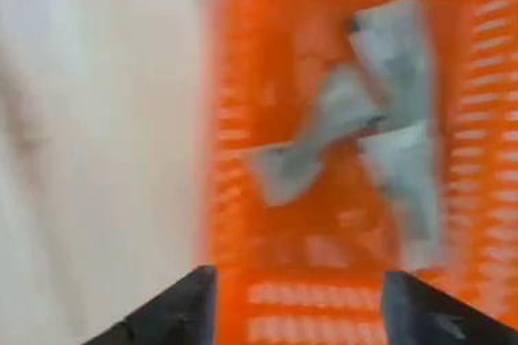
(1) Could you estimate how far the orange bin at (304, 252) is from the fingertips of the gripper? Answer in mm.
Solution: The orange bin is 86 millimetres away.
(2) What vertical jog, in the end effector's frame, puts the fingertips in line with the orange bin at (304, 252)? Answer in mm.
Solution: Move 27 millimetres down.
